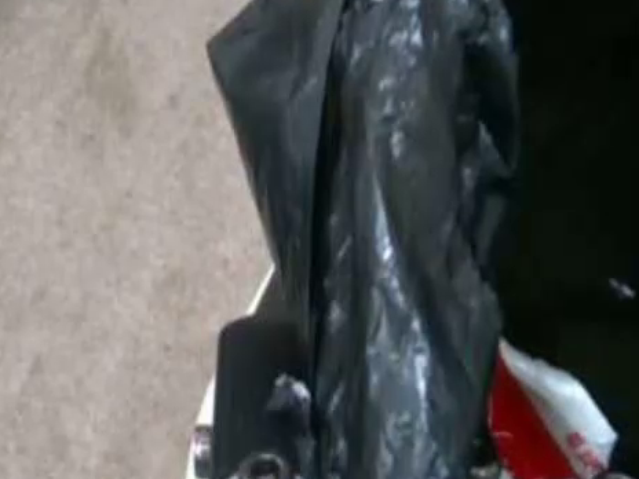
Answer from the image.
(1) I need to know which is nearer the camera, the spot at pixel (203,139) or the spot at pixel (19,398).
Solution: spot at pixel (19,398)
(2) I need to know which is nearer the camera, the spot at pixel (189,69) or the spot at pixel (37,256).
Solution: spot at pixel (37,256)
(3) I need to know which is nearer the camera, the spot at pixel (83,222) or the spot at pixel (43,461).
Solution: spot at pixel (43,461)
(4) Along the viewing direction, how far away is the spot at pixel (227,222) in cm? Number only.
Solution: 51
